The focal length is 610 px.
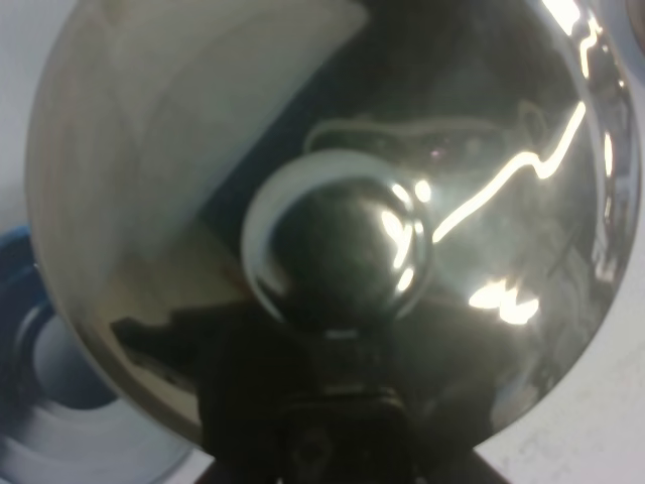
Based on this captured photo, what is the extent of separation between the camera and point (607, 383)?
239mm

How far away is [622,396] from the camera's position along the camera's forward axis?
0.788ft

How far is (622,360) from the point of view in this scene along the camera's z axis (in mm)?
238

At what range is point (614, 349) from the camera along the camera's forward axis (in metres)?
0.238

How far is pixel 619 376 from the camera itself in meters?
0.239

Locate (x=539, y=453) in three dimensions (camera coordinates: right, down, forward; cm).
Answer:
(8.5, 8.3, 24.0)

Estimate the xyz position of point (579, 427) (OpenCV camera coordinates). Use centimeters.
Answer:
(10.0, 7.3, 24.0)

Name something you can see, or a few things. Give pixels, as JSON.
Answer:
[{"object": "coaster", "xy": [60, 404]}]

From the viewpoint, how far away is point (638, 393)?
0.239 meters

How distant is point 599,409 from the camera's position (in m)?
0.239

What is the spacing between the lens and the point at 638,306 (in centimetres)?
23.9
